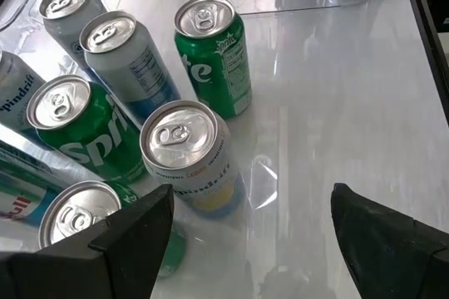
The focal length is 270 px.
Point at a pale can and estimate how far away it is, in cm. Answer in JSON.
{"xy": [186, 154], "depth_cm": 17.8}
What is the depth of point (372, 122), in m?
0.303
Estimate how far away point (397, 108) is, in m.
0.306
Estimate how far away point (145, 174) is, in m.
0.313
